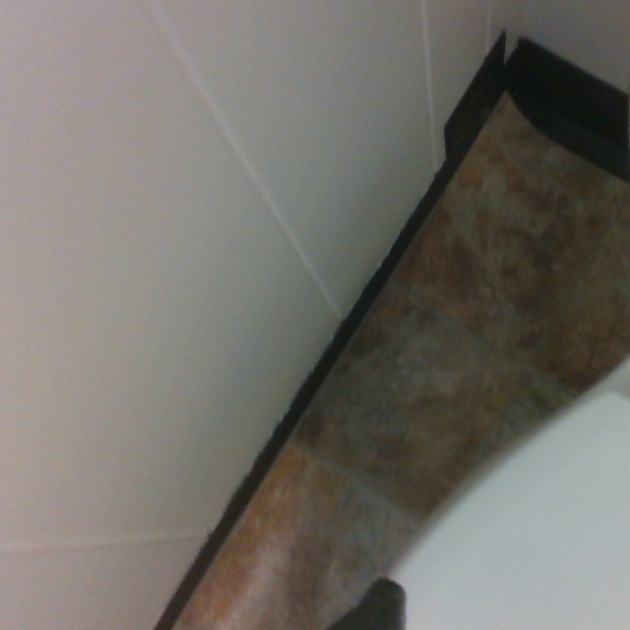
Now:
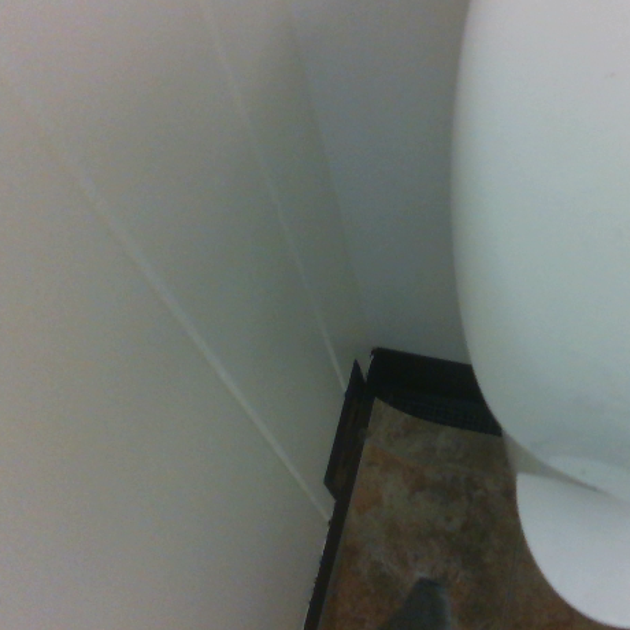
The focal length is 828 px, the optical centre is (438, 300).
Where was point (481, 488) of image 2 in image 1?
[571, 207]
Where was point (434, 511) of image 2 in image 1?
[523, 212]
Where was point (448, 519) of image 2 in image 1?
[533, 222]
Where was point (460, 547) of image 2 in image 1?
[535, 247]
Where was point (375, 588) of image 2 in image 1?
[453, 253]
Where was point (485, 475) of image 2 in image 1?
[579, 198]
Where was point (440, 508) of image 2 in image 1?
[529, 211]
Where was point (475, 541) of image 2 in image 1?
[550, 247]
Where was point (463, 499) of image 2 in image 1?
[552, 210]
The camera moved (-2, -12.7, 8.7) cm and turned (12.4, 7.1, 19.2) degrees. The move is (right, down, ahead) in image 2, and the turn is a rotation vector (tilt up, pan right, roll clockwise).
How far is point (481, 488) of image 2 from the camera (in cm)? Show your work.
Same point in image 1: (571, 207)
Lens distortion: small
With the camera's turn undone = (571, 207) rotated by (-12.4, -7.1, -19.2) degrees = (461, 363)
Disparity in y = 363 − 488 = -125 px
Pixels from centre = 363 − 300 = 63 px
Depth = (focal length × move down − pixels from centre × move ahead) ÷ disparity = (828 × (-12.7) − 63 × 8.7) ÷ (-125) = (-10515.6 − 548.1) ÷ (-125) = -11063.7 ÷ (-125) = 88.5 cm
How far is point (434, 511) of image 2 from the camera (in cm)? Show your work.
Same point in image 1: (523, 212)
Lens distortion: small
With the camera's turn undone = (523, 212) rotated by (-12.4, -7.1, -19.2) degrees = (418, 383)
Disparity in y = 383 − 511 = -128 px
Pixels from centre = 383 − 300 = 83 px
Depth = (focal length × move down − pixels from centre × move ahead) ÷ disparity = (828 × (-12.7) − 83 × 8.7) ÷ (-128) = (-10515.6 − 722.1) ÷ (-128) = -11237.7 ÷ (-128) = 87.8 cm
